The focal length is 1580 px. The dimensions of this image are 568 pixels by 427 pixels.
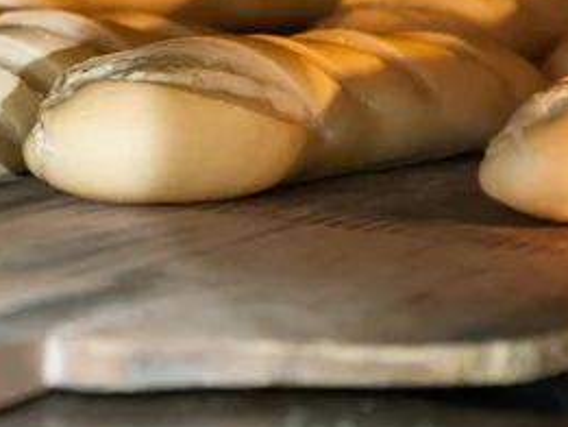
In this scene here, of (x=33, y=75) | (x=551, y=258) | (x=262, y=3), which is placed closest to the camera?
(x=551, y=258)

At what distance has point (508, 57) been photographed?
7.41 feet

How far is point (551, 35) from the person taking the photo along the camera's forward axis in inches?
105

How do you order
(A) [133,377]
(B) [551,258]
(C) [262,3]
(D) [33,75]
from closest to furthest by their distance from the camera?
1. (A) [133,377]
2. (B) [551,258]
3. (D) [33,75]
4. (C) [262,3]

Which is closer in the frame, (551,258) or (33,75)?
(551,258)

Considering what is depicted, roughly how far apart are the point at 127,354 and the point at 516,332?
1.10 feet

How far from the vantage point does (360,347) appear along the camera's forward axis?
1339 mm

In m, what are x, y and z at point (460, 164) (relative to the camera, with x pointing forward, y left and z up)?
(2.11, -0.23, 0.07)

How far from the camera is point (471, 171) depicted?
2.07 m

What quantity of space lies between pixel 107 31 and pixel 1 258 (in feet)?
2.42

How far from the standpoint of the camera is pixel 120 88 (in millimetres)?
1762

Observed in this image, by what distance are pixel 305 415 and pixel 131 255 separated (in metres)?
0.33

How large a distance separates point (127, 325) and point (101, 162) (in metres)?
0.39

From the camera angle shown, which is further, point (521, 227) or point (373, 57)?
point (373, 57)

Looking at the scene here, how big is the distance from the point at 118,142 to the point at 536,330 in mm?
557

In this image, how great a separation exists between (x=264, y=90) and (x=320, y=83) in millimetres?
102

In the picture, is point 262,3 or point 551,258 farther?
point 262,3

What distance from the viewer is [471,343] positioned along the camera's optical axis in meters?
1.36

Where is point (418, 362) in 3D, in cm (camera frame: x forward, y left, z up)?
(133, -11, -12)

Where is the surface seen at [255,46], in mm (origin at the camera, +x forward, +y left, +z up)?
(1918, 34, 202)

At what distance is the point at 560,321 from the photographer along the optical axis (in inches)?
55.5

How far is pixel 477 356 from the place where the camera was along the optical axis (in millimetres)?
1349

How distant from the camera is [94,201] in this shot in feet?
5.86
